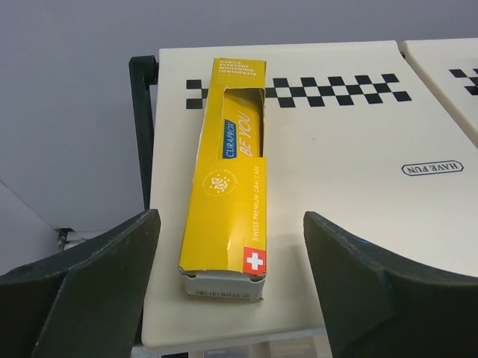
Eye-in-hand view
Query: Can you estimate how wide the yellow toothpaste carton actually is?
a. 0.9 inches b. 1.3 inches
Result: b
